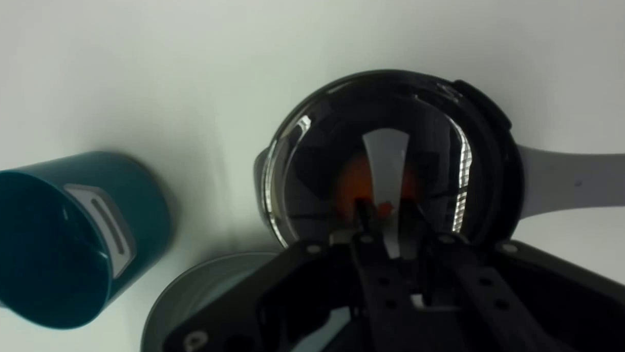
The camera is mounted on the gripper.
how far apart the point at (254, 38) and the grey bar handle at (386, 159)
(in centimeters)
14.5 cm
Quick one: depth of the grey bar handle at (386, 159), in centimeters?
16.7 cm
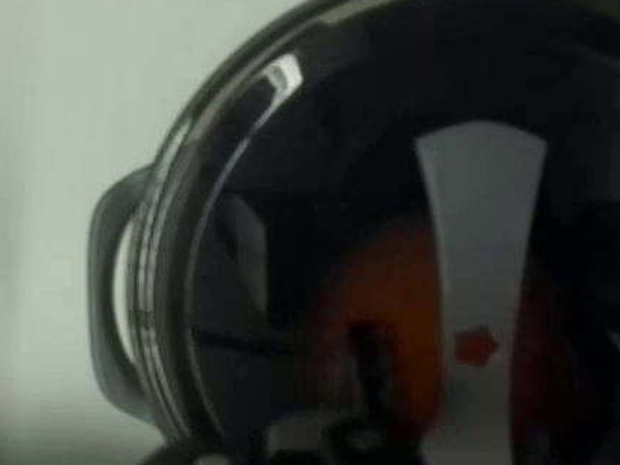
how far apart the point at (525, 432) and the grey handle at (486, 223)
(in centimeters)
3.5 cm
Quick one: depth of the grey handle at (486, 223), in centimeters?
15.9 cm
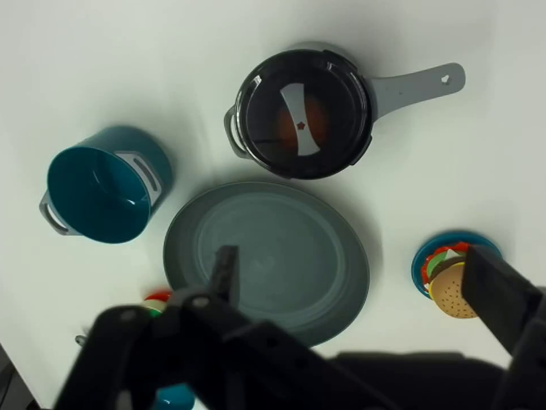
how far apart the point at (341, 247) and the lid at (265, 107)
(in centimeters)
21.5 cm
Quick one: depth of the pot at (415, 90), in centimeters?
33.7 cm
